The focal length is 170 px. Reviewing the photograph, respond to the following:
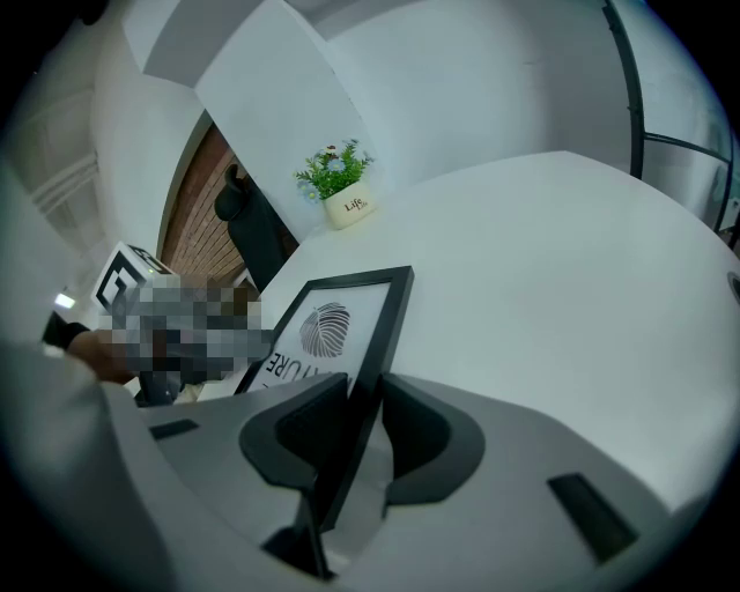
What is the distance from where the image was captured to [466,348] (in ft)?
0.339

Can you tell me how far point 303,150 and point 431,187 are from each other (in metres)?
0.365

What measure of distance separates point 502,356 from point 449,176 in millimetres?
445

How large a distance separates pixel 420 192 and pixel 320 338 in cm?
36.4

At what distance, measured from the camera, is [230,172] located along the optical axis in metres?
0.491

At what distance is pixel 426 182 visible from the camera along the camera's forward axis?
0.402 m

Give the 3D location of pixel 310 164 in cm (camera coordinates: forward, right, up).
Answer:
(30.7, -12.2, 25.9)

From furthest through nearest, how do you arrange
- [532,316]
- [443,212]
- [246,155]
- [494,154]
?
[246,155], [494,154], [443,212], [532,316]

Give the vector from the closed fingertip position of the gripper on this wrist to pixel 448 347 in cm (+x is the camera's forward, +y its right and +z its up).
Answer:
(0.4, 6.0, 1.4)

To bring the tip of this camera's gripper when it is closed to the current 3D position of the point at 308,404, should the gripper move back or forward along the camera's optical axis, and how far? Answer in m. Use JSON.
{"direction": "back", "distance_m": 0.040}

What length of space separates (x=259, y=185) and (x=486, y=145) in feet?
2.317

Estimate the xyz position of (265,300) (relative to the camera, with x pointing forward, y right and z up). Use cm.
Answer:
(31.9, -20.8, -2.0)

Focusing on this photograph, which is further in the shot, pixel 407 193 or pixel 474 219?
pixel 407 193

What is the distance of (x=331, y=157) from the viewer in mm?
304

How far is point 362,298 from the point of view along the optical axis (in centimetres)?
17.6

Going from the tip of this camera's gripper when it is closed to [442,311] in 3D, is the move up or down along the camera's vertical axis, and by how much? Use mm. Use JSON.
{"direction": "up", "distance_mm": 36}

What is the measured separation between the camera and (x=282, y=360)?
0.163 meters

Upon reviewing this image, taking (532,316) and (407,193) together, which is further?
(407,193)

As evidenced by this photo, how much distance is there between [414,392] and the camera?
79 millimetres

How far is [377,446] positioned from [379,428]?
1.4 cm

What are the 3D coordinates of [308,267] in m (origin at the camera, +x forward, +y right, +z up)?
(0.325, -0.118, 0.043)

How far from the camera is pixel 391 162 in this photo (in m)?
0.411

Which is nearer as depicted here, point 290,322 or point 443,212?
point 290,322

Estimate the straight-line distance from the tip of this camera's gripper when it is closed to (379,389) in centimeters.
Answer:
2.2

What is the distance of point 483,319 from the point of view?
11.0 cm

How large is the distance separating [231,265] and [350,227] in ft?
4.047

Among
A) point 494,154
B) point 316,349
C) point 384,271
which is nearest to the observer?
point 316,349
